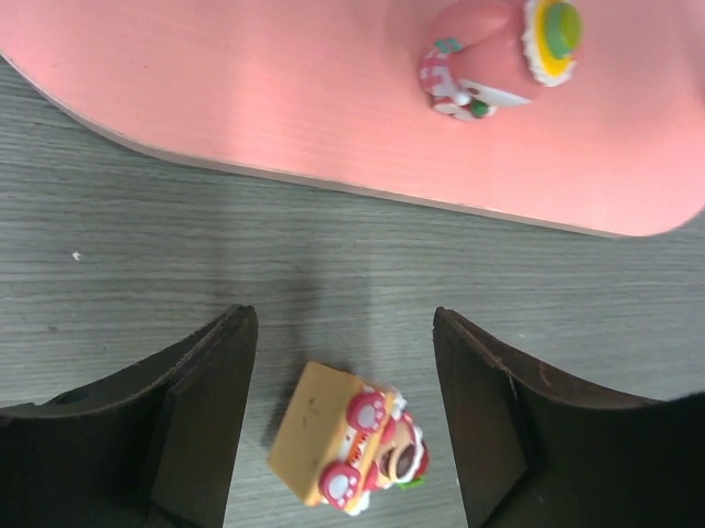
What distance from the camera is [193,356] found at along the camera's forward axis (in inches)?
3.87

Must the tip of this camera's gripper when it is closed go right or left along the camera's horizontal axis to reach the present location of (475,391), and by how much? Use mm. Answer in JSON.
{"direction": "right", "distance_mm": 32}

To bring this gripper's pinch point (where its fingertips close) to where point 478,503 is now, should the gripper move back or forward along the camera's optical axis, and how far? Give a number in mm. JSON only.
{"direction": "back", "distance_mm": 49}

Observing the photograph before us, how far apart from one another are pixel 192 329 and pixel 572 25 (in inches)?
7.08

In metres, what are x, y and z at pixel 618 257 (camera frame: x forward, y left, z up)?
(0.265, -0.164, 0.005)

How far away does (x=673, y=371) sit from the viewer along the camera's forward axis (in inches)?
11.08

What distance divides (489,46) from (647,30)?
157 millimetres

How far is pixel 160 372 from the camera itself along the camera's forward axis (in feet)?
0.292

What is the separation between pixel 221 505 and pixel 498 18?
0.166m

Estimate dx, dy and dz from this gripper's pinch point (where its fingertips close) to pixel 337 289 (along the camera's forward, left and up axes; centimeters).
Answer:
(5.4, 0.4, 0.7)

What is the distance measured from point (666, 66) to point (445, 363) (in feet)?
0.755

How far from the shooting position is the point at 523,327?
0.787ft

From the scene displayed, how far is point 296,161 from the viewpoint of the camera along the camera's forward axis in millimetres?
169

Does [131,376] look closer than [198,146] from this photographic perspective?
Yes

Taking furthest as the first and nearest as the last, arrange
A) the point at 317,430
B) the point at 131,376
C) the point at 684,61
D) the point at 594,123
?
the point at 684,61 → the point at 594,123 → the point at 317,430 → the point at 131,376

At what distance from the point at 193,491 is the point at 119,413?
39 millimetres

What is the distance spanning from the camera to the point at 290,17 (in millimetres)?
167

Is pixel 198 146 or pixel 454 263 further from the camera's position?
pixel 454 263

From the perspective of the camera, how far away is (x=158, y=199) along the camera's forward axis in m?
0.177

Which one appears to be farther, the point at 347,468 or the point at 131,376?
the point at 347,468

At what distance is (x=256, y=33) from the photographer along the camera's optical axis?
0.534ft

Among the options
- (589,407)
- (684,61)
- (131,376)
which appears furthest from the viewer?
(684,61)

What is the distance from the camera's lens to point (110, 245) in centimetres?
17.1

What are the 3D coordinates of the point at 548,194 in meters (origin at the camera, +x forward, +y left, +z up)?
(0.210, -0.095, 0.035)

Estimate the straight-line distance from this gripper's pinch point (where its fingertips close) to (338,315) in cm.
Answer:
5.4

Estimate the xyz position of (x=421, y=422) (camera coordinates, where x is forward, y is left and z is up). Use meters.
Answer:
(0.218, -0.034, -0.079)

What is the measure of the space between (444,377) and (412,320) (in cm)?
8.2
